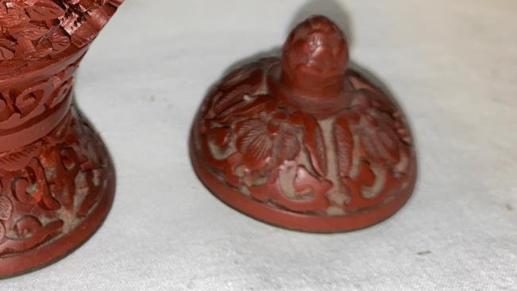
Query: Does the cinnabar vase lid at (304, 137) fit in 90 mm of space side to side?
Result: Yes.
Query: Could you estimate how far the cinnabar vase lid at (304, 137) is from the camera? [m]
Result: 0.340
